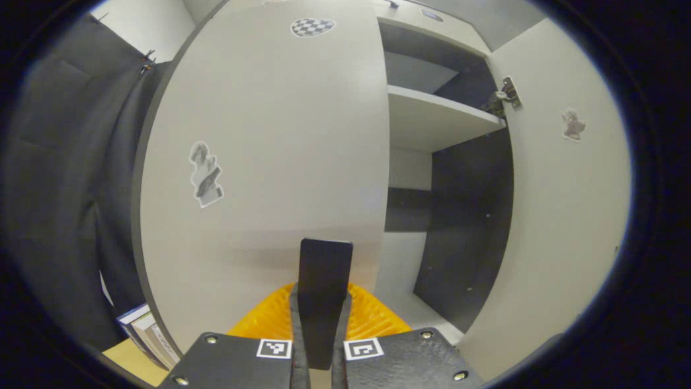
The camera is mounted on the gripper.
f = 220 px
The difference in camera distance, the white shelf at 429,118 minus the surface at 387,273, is -18.6cm.
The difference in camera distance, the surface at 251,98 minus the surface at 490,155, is -16.7cm.
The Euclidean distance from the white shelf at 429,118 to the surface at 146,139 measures 38.6cm.
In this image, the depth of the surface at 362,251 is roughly 16.8cm.
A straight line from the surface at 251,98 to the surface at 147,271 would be 23.1cm long.
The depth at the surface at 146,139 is 13.4cm.
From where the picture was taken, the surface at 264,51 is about 15.8cm away.
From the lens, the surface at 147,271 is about 13.3cm away.
